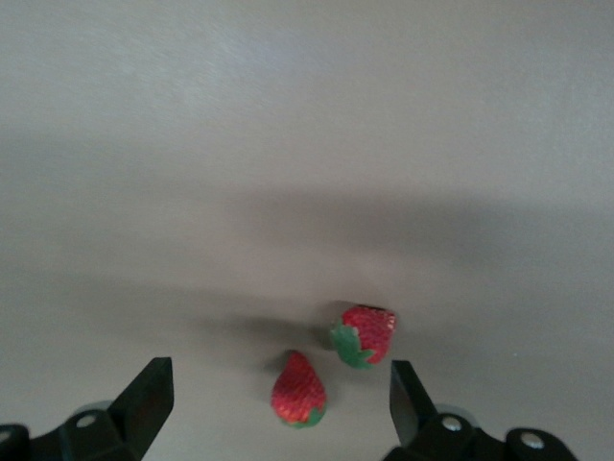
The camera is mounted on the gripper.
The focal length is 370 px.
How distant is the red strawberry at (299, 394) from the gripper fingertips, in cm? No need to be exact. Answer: 4 centimetres from the fingertips.
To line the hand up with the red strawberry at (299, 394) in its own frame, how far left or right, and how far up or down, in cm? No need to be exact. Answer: Go 1 centimetre to the right and 3 centimetres down.
